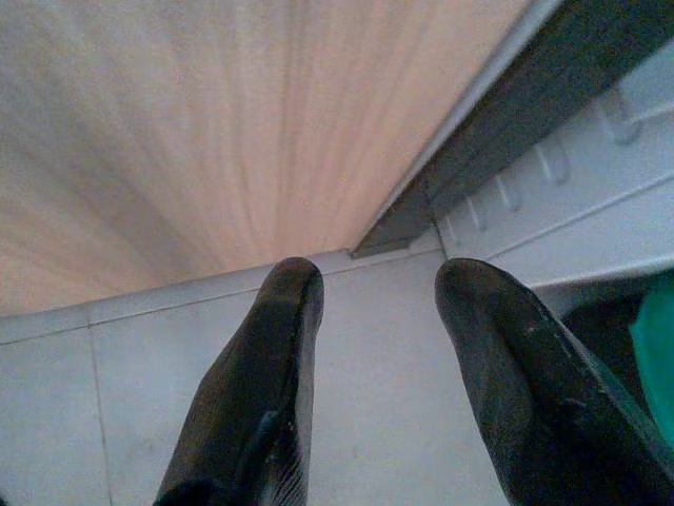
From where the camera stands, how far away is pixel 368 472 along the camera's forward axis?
0.661 meters

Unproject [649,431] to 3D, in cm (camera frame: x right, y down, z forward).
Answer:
(4.3, 2.5, 5.8)

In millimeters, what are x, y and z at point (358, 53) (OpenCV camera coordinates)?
(12, -111, 237)

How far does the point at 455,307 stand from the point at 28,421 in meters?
0.714

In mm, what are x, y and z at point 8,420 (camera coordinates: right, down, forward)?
(-459, 236, 584)

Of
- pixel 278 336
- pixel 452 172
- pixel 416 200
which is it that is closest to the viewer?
pixel 278 336

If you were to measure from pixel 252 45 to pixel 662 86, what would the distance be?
26.4 centimetres

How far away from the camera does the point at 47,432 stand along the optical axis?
1.934 ft

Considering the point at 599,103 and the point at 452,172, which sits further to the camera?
the point at 452,172

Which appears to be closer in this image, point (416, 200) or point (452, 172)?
point (452, 172)

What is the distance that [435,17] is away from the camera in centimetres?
22.4

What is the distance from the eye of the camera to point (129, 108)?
0.228 meters

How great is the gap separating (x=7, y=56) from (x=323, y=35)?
0.463 feet

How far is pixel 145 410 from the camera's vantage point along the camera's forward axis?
2.031 ft

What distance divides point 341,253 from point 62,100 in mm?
542

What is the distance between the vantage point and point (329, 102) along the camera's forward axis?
0.277 meters

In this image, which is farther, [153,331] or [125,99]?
[153,331]

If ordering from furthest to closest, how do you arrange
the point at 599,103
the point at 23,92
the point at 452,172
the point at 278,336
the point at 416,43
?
the point at 452,172 > the point at 599,103 > the point at 416,43 > the point at 23,92 > the point at 278,336

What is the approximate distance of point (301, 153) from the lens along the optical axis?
0.336m

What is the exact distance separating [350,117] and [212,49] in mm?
121

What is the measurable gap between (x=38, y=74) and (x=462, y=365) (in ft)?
0.720

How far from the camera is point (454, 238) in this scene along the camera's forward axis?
0.698 meters

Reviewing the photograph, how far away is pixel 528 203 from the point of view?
1.570 feet
